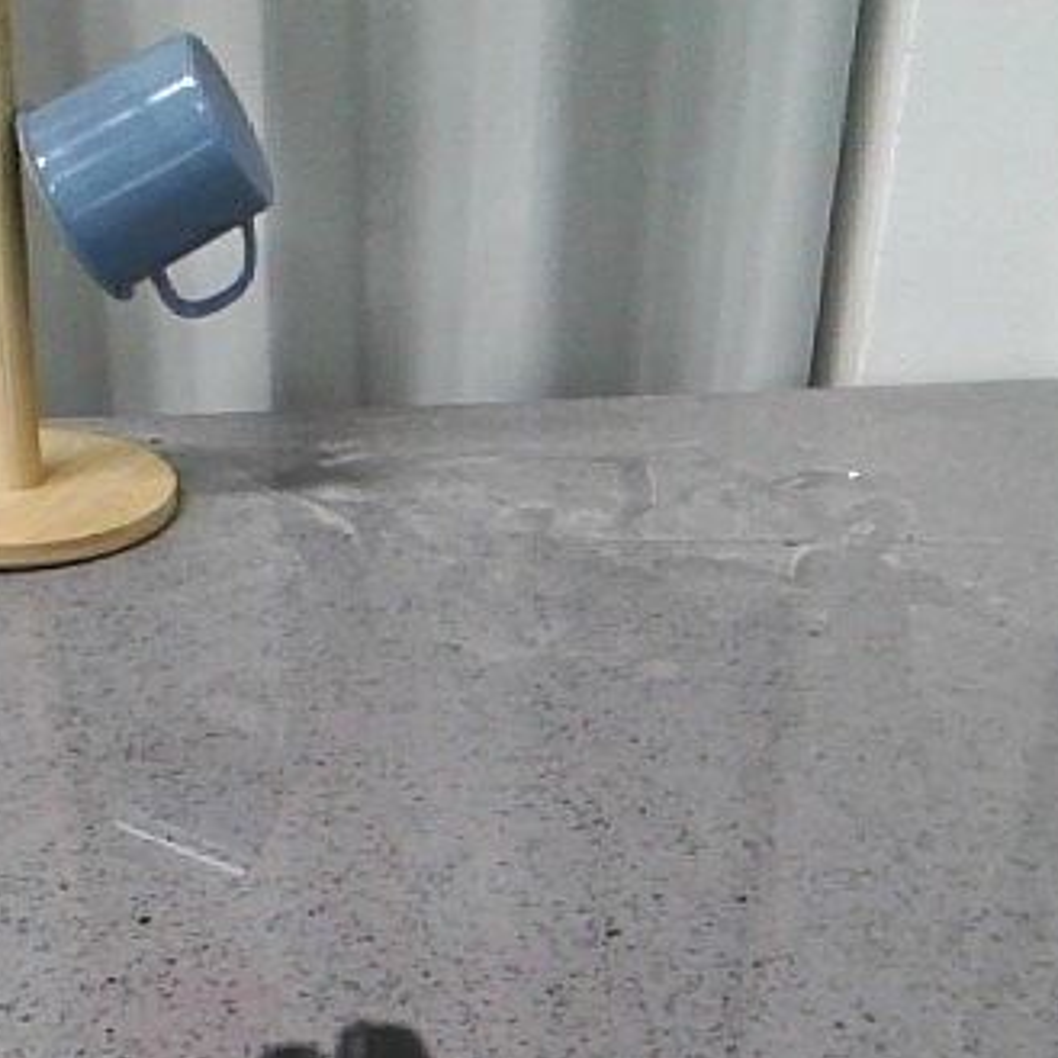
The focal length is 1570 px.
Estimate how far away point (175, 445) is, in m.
0.708
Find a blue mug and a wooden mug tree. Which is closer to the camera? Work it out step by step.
Blue mug: pixel (146, 162), depth ≈ 53.1 cm
Wooden mug tree: pixel (8, 493), depth ≈ 60.6 cm
Comparison: 53.1 < 60.6
Closer: blue mug
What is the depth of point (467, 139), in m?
0.727
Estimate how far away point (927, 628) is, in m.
0.519
